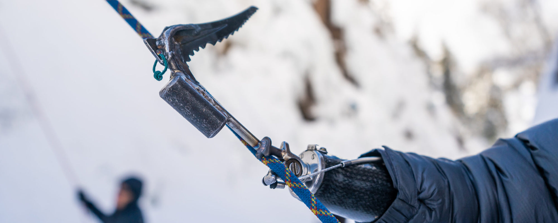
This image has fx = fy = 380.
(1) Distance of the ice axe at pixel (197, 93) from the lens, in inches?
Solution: 17.9
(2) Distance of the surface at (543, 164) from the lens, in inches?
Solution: 21.6
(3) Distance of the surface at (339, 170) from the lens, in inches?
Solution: 21.1
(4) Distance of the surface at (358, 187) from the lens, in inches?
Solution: 21.2
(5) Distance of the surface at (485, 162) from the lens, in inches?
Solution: 23.0
